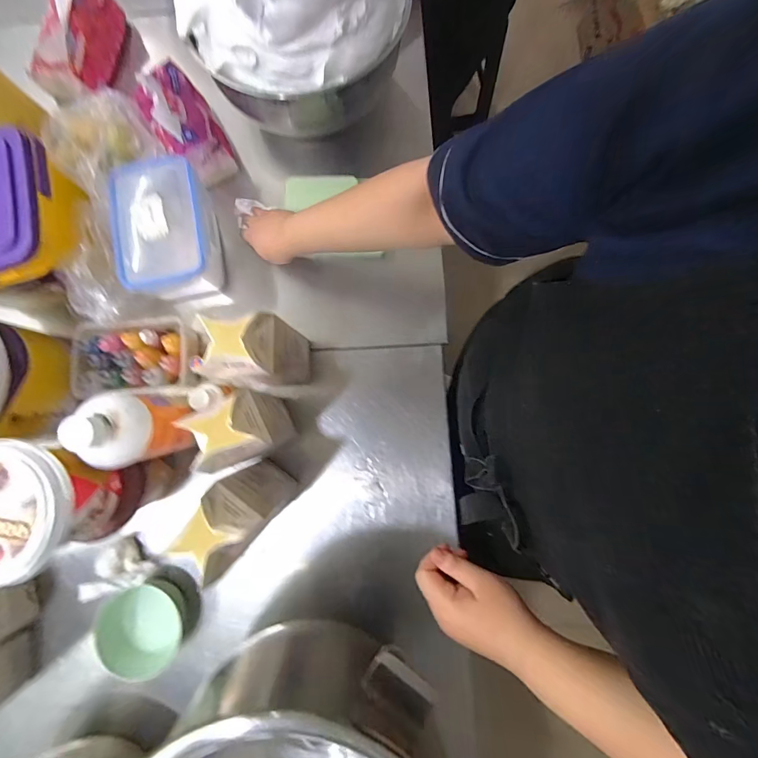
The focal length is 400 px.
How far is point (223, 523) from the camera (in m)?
0.442
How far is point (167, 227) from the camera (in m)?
0.583
